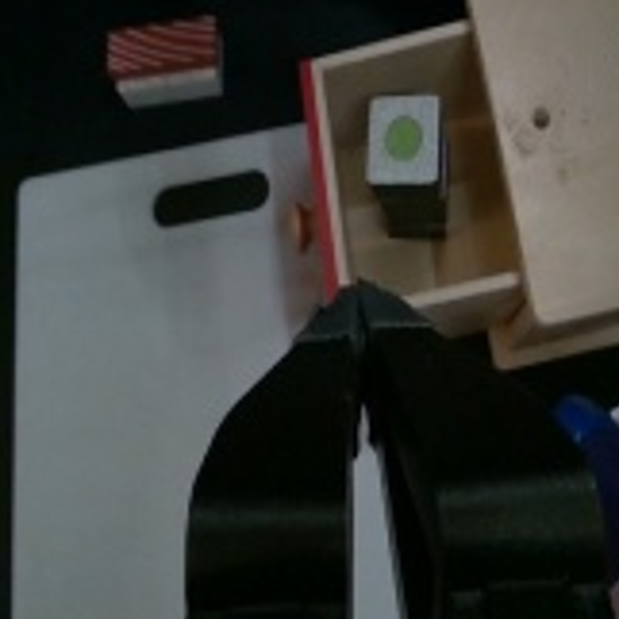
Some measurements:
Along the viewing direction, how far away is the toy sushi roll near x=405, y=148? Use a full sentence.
In this image, the depth of the toy sushi roll near x=405, y=148 is roughly 32 cm.
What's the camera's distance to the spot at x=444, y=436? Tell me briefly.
The depth of the spot at x=444, y=436 is 8 cm.
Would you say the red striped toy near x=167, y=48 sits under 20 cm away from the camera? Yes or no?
no
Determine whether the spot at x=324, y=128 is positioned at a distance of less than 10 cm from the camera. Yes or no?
no
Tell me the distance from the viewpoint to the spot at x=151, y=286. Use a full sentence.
The spot at x=151, y=286 appears at a camera distance of 42 cm.
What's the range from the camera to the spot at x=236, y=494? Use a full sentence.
From the lens, the spot at x=236, y=494 is about 7 cm away.
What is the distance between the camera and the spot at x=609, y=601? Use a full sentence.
The image puts the spot at x=609, y=601 at a depth of 7 cm.
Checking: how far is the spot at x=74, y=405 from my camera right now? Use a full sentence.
The spot at x=74, y=405 appears at a camera distance of 41 cm.
